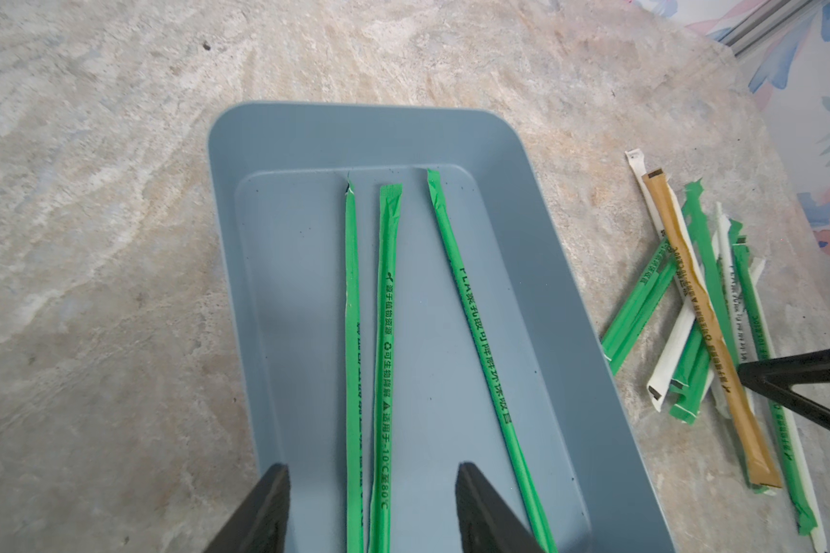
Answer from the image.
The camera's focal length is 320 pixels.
Query: if the hand moves 0.12 metres straight ahead, does it still fall short of the green straw at (523,478)
Write 1 for yes and 0 for no.
Result: 0
Query: Need to align with the green straw at (523,478): what's my horizontal and vertical correction (m)? A rough figure will do. Leave out the unit. Use signs: + is right and up.
Result: [+0.08, -0.08]
